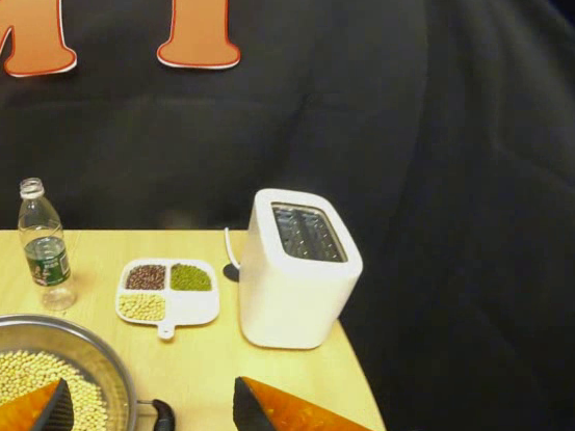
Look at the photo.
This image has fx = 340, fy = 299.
sensor-to-white toaster at [299, 266] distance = 386mm.
the spot at pixel [256, 128]-the spot at pixel [60, 242] closer to camera = The spot at pixel [60, 242].
which nearer the spot at pixel [82, 30] vs the spot at pixel [377, 359] = The spot at pixel [82, 30].
